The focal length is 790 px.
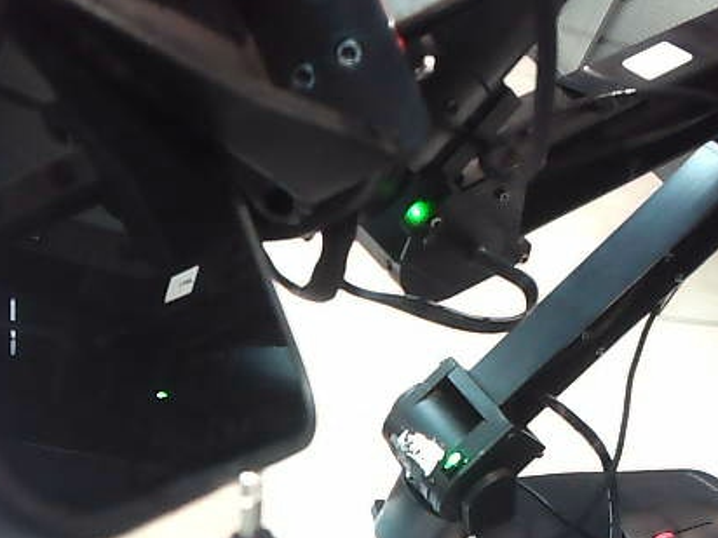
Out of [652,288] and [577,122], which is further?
[652,288]

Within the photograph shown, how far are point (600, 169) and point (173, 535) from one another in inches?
13.43

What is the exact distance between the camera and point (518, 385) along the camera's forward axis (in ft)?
1.52

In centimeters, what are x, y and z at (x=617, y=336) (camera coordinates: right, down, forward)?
(15.1, 4.0, 46.8)

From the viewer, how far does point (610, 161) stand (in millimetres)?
353

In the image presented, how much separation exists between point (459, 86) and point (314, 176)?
0.329 feet

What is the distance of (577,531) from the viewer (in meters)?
0.61

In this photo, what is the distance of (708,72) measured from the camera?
1.224ft

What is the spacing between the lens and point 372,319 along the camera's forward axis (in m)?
0.78

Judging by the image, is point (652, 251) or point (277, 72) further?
point (652, 251)

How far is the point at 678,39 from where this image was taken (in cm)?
38.8

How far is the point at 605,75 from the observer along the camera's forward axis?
362 mm

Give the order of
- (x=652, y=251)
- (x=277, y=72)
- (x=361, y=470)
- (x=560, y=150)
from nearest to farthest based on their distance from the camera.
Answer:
1. (x=277, y=72)
2. (x=560, y=150)
3. (x=652, y=251)
4. (x=361, y=470)

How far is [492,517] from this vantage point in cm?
48.2

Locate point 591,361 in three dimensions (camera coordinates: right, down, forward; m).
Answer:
(0.139, 0.056, 0.477)

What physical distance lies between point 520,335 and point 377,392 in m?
0.23

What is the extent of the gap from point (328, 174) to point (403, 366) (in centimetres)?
58.5
